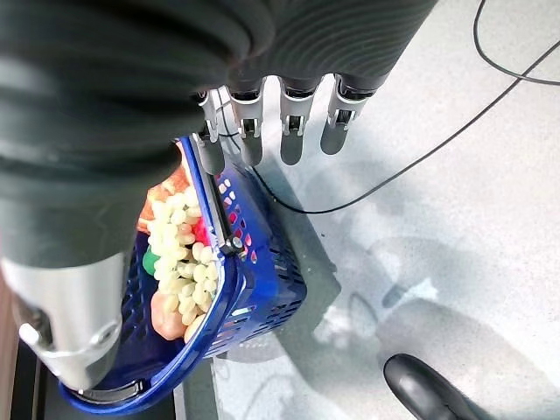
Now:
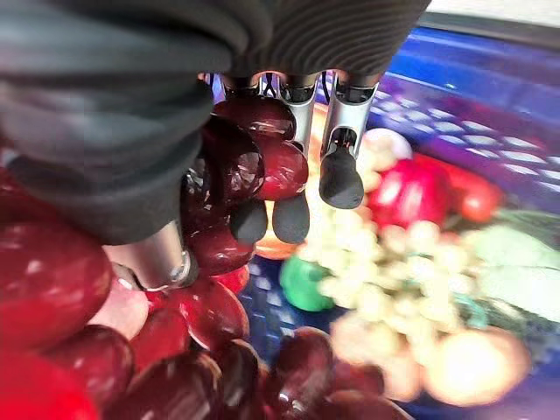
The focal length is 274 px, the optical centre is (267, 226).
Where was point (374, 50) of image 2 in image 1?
on the gripper
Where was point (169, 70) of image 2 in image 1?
on the gripper
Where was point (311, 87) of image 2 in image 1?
on the gripper
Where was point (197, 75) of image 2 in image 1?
on the gripper
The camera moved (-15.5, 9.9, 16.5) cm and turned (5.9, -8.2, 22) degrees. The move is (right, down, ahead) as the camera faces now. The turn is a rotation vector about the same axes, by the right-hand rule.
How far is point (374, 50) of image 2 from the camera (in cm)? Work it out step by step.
Same point in image 1: it moves with the camera, so can't triangulate
Estimated depth ≈ 8.2 cm
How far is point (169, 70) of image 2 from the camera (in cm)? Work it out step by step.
Same point in image 1: it moves with the camera, so can't triangulate
Estimated depth ≈ 4.6 cm
